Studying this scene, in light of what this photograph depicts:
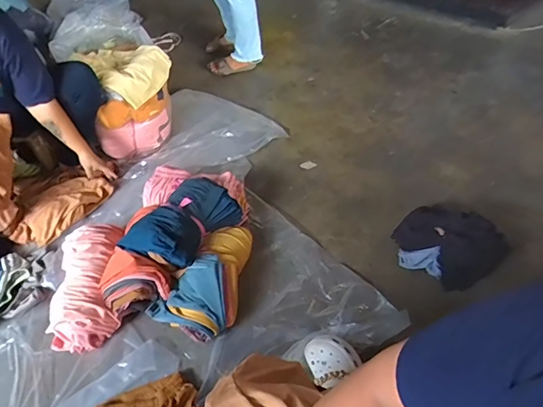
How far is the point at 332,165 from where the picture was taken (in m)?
1.627

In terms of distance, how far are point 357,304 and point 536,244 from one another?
0.644 m

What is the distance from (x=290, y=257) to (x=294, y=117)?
62.8 centimetres

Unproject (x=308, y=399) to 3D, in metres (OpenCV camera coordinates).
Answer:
(0.047, 0.249, 0.539)

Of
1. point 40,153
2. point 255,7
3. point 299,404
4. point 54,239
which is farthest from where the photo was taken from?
point 255,7

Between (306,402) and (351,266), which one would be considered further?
(351,266)

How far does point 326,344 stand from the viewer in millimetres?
1008

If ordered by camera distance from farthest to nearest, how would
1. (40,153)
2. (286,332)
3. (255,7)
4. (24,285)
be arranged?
(255,7) > (40,153) > (24,285) > (286,332)

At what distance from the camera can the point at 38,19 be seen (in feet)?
7.902

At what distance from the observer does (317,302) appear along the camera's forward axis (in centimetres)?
115.7

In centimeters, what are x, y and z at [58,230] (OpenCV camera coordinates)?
(-70.5, 8.8, 140.7)

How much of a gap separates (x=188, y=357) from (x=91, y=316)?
0.897 ft

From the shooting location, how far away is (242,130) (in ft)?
5.485

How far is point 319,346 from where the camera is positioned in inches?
39.91

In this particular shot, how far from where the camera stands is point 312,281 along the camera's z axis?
46.99 inches

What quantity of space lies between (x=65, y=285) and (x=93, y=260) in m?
0.099

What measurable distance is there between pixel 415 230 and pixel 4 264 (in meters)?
1.238

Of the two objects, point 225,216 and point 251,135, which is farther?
point 251,135

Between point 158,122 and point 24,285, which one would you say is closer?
point 24,285

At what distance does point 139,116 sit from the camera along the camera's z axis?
1.588 meters

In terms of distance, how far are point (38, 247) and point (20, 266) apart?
0.109 metres

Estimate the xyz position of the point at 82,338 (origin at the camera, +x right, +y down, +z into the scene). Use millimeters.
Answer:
(-490, 351, 1102)

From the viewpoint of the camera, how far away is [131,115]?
5.143 feet
